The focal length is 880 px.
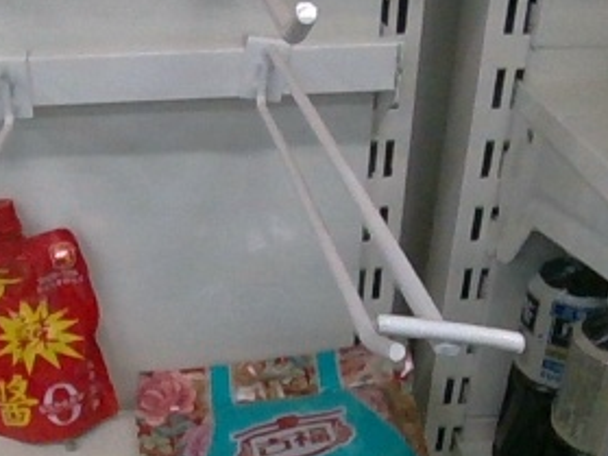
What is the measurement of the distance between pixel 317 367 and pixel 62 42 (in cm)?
28.6

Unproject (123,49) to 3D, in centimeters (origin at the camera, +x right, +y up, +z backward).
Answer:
(-10.3, 10.1, -49.5)

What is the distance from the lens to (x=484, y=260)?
2.083 ft

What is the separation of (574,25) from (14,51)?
337 mm

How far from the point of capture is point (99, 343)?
60.3 centimetres

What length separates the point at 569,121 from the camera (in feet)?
1.682

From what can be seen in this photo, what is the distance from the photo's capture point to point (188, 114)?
0.535 meters

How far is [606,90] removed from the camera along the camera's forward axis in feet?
1.827

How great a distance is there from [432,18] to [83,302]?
0.958 feet

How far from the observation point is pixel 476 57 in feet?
1.883

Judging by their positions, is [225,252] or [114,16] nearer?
[114,16]

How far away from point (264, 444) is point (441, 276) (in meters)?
0.185

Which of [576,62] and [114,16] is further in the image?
[576,62]

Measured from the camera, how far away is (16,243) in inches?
21.60

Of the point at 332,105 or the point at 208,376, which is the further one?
the point at 208,376

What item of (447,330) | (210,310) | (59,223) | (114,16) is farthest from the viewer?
(210,310)

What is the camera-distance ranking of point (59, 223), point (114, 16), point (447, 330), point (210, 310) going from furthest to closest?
point (210, 310) > point (59, 223) > point (114, 16) > point (447, 330)

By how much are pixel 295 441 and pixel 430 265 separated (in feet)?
0.596

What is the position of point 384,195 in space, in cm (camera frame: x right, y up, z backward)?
(5.4, 2.1, -60.7)

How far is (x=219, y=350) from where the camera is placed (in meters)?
0.628

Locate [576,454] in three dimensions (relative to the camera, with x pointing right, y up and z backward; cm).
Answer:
(17.0, -14.4, -56.7)

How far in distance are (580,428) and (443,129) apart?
0.215 metres

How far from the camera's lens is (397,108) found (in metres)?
0.578
